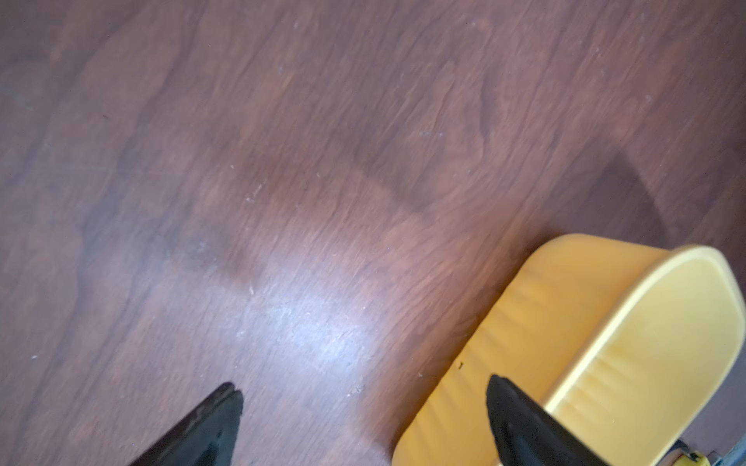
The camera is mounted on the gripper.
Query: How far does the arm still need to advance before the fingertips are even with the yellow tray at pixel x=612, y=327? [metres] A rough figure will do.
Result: around 0.03 metres
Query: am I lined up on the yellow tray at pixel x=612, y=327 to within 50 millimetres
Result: no
